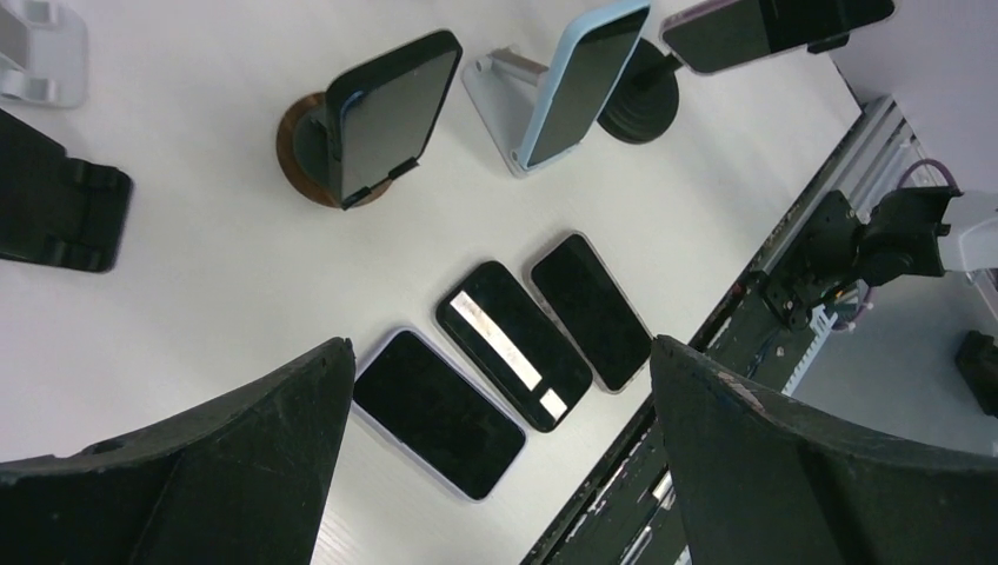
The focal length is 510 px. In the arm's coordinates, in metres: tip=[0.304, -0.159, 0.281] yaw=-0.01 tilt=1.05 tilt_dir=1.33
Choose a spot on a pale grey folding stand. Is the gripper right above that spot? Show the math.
Pale grey folding stand: pixel (42, 30)
Spot straight below the gripper: (377, 348)
Error right in the image ≈ -0.217 m
Error up in the image ≈ 0.203 m
Image right, in the arm's axes = (cos(yaw), sin(yaw)) = (cos(-0.01), sin(-0.01)) = (1.000, -0.010)
Image up, in the arm's axes = (-sin(yaw), cos(yaw)) = (0.010, 1.000)
Move = error right × image right + error up × image up = -0.217 × (1.000, -0.010) + 0.203 × (0.010, 1.000) = (-0.215, 0.205) m
New position = tip + move = (0.304, -0.159) + (-0.215, 0.205) = (0.089, 0.046) m
Length of the move = √((-0.215)² + 0.205²) = 0.297 m
Lined up (within 0.02 m)? 0.297 ≥ 0.02, so no
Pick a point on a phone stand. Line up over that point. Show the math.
Phone stand: pixel (636, 118)
Spot straight below the gripper: (377, 348)
Error right in the image ≈ 0.249 m
Error up in the image ≈ 0.227 m
Image right, in the arm's axes = (cos(yaw), sin(yaw)) = (cos(-0.01), sin(-0.01)) = (1.000, -0.010)
Image up, in the arm's axes = (-sin(yaw), cos(yaw)) = (0.010, 1.000)
Move = error right × image right + error up × image up = 0.249 × (1.000, -0.010) + 0.227 × (0.010, 1.000) = (0.251, 0.225) m
New position = tip + move = (0.304, -0.159) + (0.251, 0.225) = (0.555, 0.066) m
Length of the move = √(0.251² + 0.225²) = 0.337 m
Already lined up (within 0.02 m)? 0.337 ≥ 0.02, so no
